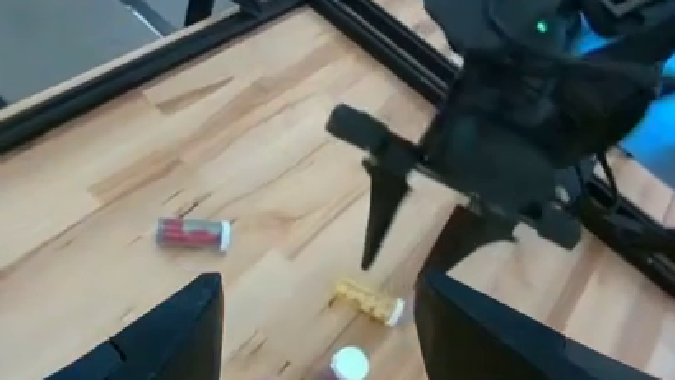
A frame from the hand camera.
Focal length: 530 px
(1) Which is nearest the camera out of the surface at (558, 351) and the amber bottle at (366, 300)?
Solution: The surface at (558, 351)
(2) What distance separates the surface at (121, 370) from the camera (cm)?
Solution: 6.2 cm
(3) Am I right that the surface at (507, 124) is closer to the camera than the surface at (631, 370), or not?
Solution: Nope
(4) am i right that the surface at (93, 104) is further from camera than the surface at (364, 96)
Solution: Nope
